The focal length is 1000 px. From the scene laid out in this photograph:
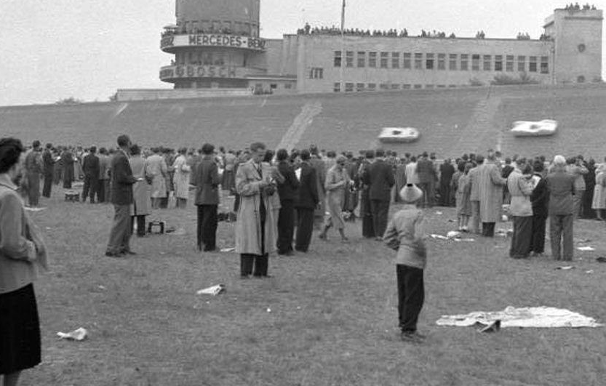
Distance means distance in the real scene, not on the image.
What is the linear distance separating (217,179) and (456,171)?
57.0 ft

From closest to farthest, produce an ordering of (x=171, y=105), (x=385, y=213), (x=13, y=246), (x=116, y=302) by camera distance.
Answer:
(x=13, y=246)
(x=116, y=302)
(x=385, y=213)
(x=171, y=105)

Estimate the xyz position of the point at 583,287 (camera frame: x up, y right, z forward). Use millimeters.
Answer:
(-1412, 4181, 14895)

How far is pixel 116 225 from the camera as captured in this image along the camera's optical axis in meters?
17.4

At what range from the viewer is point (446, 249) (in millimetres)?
19968

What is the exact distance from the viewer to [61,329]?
10976 mm

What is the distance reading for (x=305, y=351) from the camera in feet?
33.0

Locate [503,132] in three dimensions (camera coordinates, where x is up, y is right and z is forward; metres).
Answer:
(3.06, 10.13, 50.53)

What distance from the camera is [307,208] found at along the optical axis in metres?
19.2

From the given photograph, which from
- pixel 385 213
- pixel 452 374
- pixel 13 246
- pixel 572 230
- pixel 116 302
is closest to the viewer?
pixel 13 246

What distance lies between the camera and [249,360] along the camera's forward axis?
9564 mm

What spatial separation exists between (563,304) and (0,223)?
831 centimetres

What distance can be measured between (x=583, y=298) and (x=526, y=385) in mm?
5415

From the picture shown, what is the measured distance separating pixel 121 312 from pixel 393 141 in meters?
42.1

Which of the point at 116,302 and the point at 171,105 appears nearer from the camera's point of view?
the point at 116,302

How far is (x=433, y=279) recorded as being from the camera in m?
15.6

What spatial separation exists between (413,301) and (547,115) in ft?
137

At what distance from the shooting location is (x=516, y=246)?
18732 millimetres

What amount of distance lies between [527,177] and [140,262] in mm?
7378

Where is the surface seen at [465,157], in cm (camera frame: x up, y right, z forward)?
(114, 522, 3202)

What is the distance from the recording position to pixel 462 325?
11.6 m

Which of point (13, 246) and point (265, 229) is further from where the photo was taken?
point (265, 229)

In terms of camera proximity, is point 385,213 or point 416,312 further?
point 385,213
